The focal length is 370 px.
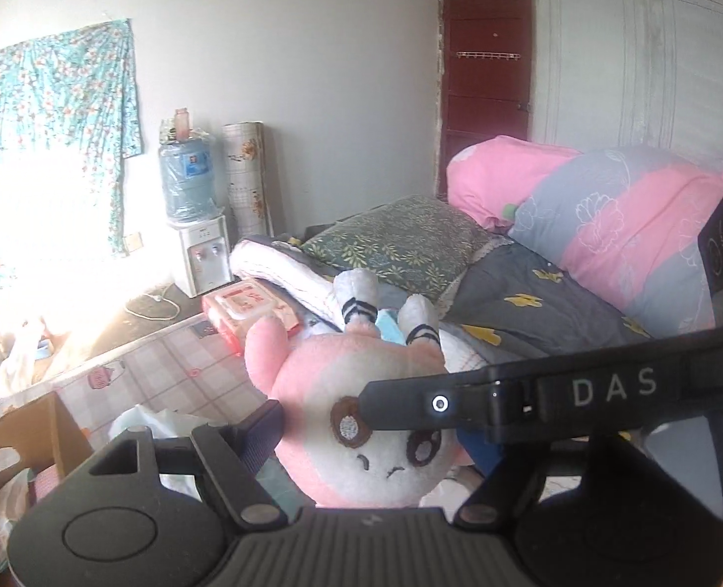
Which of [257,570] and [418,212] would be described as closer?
[257,570]

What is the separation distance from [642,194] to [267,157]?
1829mm

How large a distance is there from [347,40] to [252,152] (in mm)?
1051

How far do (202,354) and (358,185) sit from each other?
2.07 meters

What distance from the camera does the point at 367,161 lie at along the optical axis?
7.948 ft

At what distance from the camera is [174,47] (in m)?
1.36

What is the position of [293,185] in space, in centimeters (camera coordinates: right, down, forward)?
(-40.2, -64.0, 208.7)

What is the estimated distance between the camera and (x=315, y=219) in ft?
7.51

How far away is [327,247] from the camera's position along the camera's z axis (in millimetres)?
662

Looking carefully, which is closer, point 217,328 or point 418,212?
point 217,328

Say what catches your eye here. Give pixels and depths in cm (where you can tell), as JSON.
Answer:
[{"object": "grey quilt", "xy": [541, 309], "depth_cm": 61.5}, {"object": "green patterned pillow", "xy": [397, 239], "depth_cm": 70.6}, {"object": "cardboard box", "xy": [25, 438]}, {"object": "water dispenser", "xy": [192, 215]}, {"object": "red tissue pack", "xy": [248, 309], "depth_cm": 56.5}]

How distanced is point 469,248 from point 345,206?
1723 mm

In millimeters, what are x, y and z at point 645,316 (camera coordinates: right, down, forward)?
(523, 32, 536)

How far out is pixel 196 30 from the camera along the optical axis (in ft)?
4.55

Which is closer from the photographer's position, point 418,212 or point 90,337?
point 418,212

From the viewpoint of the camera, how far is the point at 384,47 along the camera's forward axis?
2.18 m

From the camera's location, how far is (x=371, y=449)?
122 mm

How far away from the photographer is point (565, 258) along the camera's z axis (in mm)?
718
